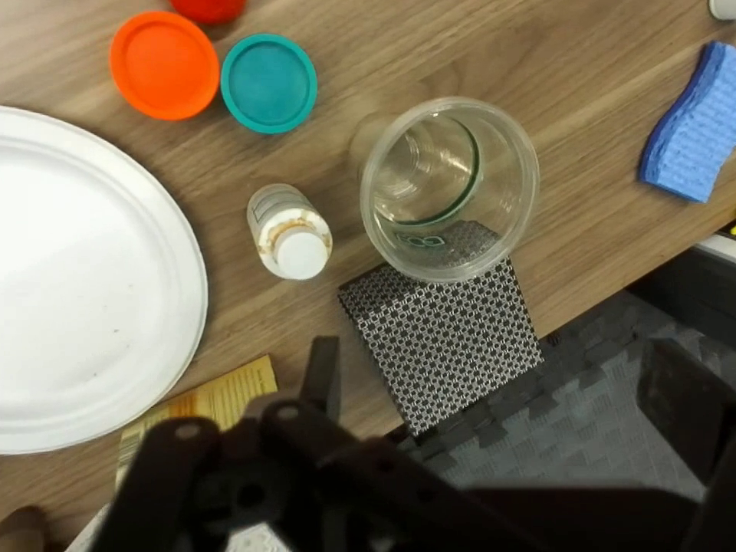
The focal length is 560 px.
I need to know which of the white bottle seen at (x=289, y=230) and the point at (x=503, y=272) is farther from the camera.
point at (x=503, y=272)
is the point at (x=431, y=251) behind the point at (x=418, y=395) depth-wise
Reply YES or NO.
NO
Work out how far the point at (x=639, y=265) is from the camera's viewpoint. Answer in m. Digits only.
0.489
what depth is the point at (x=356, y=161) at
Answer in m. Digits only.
0.362
